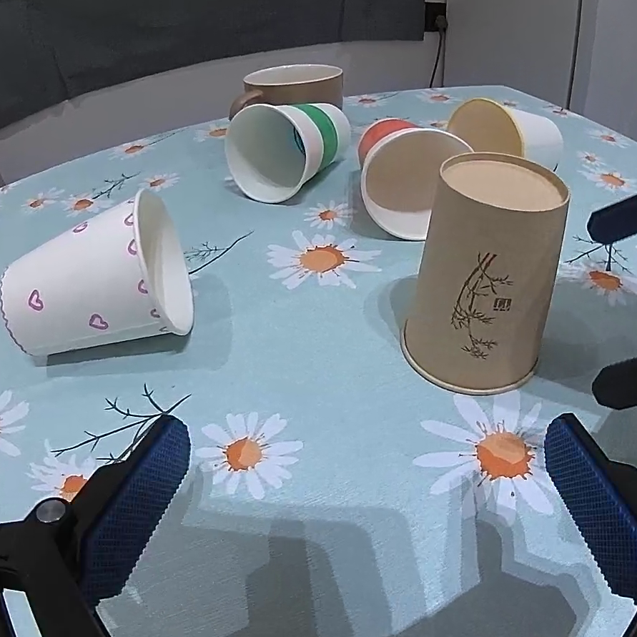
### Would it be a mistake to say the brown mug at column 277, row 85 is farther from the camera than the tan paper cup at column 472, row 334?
no

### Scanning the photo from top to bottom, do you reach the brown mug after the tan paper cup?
no

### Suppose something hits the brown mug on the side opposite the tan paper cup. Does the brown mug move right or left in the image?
right

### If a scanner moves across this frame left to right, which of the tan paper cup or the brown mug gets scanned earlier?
the brown mug

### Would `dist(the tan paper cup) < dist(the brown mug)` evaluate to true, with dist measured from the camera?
yes

